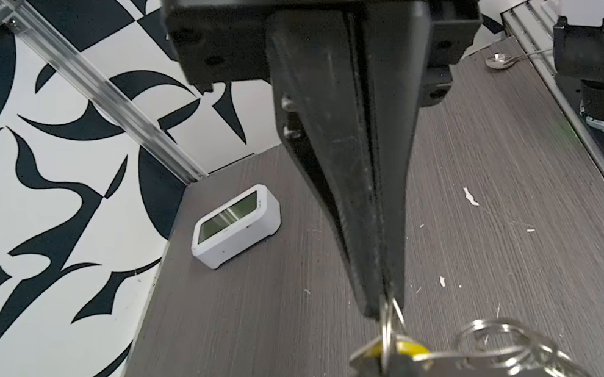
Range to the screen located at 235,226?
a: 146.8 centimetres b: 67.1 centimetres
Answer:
b
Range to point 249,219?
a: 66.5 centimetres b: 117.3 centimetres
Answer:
a
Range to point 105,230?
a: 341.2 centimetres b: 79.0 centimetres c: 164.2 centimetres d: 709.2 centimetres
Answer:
b
